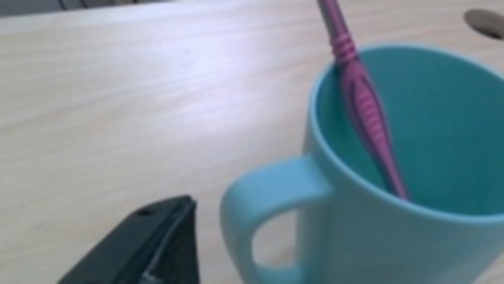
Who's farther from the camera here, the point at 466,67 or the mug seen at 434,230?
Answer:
the point at 466,67
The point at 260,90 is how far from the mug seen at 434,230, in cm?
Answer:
20.7 cm
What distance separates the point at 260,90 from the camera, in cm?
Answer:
32.8 cm
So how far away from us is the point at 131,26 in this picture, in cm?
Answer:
36.7 cm
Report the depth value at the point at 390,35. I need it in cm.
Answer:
39.2 cm
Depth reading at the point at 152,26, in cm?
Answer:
36.9 cm
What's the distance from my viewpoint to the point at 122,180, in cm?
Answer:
26.5 cm
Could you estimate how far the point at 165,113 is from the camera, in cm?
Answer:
30.4 cm
